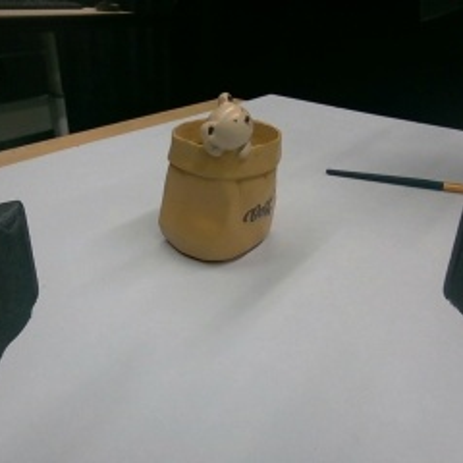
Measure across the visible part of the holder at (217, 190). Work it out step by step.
Real size: about 7.3 cm
Edge pixels: (165, 183), (274, 196)
Size in the image = sqrt((274 - 165)^2 + (196 - 183)^2) = 110 px
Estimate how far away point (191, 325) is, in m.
0.226
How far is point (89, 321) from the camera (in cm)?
22.7
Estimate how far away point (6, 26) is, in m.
1.077
